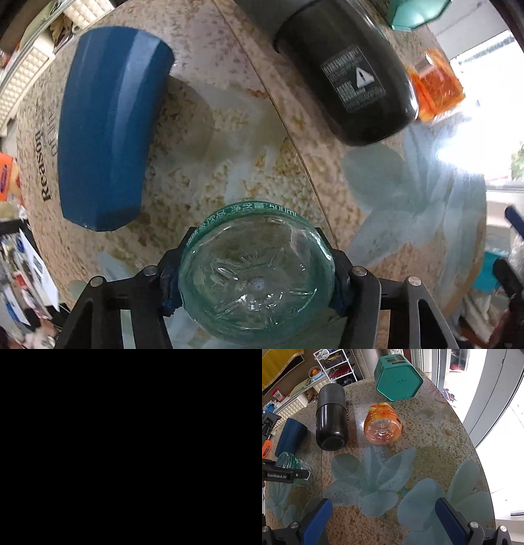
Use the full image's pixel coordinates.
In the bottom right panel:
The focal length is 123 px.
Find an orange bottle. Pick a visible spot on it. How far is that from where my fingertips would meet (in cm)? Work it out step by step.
Where the fingertips would meet: at (385, 497), depth ≈ 12.9 cm
Orange bottle: at (382, 425), depth ≈ 19.0 cm
Ahead = object depth - fingertip depth = 19.0 - 12.9 = 6.1 cm
Right of the fingertips ≈ -0.5 cm
Down from the fingertips ≈ -9.7 cm
Distance = √(ahead² + right² + down²) = √(6.1² + (-0.5)² + (-9.7)²) = 11.5 cm
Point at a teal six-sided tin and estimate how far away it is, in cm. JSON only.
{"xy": [398, 377], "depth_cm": 21.0}
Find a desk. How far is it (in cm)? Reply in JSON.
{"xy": [423, 456], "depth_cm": 21.3}
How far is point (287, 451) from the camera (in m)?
0.256
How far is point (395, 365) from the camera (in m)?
0.183
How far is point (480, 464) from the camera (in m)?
0.183
